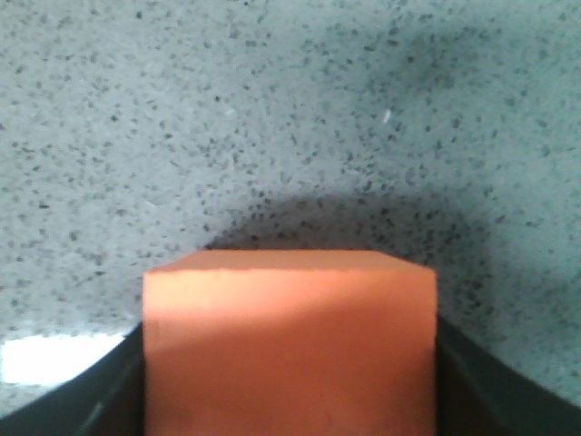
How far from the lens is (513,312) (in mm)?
150

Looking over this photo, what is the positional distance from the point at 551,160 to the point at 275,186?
0.09 m

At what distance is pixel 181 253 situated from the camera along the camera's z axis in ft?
0.49

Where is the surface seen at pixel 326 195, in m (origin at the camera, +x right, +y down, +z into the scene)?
(0.013, -0.004, 0.151)

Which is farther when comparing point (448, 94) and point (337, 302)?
point (448, 94)

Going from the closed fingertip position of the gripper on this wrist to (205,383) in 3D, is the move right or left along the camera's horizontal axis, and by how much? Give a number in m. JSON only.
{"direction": "left", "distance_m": 0.017}

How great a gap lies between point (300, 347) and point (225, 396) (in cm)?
1.7

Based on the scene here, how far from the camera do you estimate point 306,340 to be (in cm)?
8.7

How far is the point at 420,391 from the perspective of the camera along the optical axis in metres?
0.07

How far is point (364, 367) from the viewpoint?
80mm

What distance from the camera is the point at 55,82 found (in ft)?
0.50

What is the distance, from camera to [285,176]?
15.1 cm

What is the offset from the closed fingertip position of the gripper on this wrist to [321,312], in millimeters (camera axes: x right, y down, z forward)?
(4, -12, -29)

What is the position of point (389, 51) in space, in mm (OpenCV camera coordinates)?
(35, -53, 154)

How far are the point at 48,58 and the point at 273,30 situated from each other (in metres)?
0.08

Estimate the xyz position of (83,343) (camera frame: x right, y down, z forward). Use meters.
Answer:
(-0.067, 0.045, 0.148)

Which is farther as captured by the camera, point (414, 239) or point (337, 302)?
point (414, 239)

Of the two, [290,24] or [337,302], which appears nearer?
[337,302]

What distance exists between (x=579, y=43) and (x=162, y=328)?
163 mm

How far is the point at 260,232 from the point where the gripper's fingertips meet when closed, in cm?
4.3

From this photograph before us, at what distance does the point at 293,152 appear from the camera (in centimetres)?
15.2

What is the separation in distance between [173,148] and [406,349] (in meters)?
0.10

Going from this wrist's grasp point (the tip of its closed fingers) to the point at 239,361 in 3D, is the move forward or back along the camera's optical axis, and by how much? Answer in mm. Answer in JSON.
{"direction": "back", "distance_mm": 29}

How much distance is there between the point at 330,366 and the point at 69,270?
102mm

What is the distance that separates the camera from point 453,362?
0.08 meters
